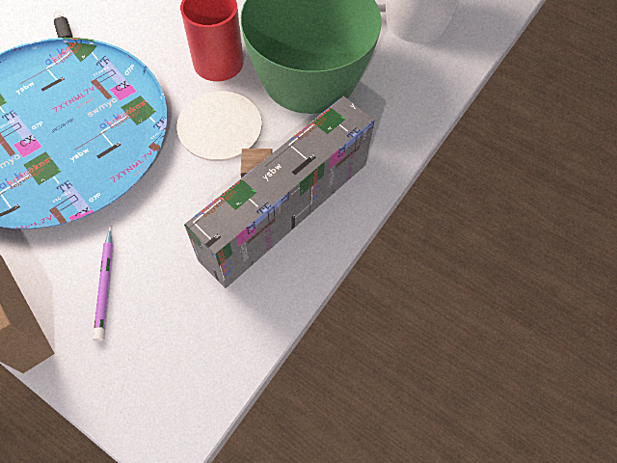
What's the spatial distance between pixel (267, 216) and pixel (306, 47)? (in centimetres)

29

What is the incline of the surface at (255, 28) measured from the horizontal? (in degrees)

78

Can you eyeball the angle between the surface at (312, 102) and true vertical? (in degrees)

14

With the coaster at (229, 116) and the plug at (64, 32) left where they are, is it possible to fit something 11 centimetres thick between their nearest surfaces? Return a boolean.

True

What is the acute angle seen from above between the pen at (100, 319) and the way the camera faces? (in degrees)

6

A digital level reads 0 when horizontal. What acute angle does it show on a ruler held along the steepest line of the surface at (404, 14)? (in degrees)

86

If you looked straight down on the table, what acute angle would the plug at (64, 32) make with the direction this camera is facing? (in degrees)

25

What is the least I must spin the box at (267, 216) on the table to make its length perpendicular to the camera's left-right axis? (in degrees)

42

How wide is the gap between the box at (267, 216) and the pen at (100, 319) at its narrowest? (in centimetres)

9

